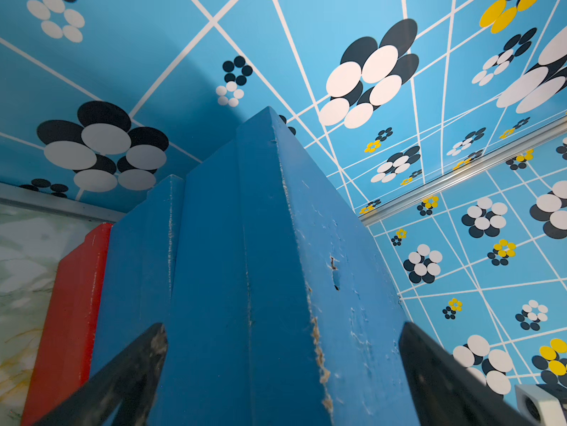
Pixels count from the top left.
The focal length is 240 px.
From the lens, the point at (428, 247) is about 77 centimetres away.
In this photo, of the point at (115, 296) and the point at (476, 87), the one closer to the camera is the point at (115, 296).
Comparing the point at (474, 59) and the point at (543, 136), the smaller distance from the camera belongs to the point at (474, 59).
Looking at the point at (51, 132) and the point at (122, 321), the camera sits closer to the point at (122, 321).
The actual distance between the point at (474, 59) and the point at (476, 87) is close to 8 centimetres.
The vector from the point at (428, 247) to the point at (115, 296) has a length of 82 centimetres.
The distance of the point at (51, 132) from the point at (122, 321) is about 24 centimetres.
